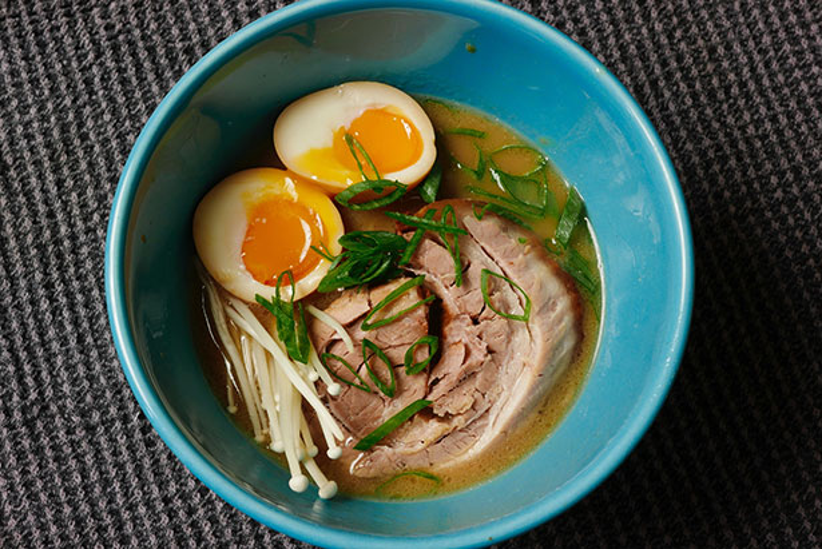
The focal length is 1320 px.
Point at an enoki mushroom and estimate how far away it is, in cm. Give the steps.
Location: (276, 388)
Endpoints: (201, 270), (334, 492)
Size in pixels = sqrt((334 - 201)**2 + (492 - 270)**2) = 259 px
Actual size ~ 8.8 cm
Distance = focal length * actual size / size in pixels = 1320 * 8.8 / 259 = 44.8 cm
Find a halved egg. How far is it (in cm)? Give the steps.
Location: (368, 127)
Endpoints: (274, 134), (433, 136)
Size in pixels = sqrt((433 - 274)**2 + (136 - 134)**2) = 159 px
Actual size ~ 5.4 cm
Distance = focal length * actual size / size in pixels = 1320 * 5.4 / 159 = 44.8 cm
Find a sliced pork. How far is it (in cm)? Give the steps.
Location: (469, 347)
Endpoints: (352, 470), (544, 251)
Size in pixels = sqrt((544 - 352)**2 + (470 - 251)**2) = 291 px
Actual size ~ 10.1 cm
Distance = focal length * actual size / size in pixels = 1320 * 10.1 / 291 = 45.8 cm
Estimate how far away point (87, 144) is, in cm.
47.1
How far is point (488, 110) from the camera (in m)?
0.464
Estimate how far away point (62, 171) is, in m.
0.471
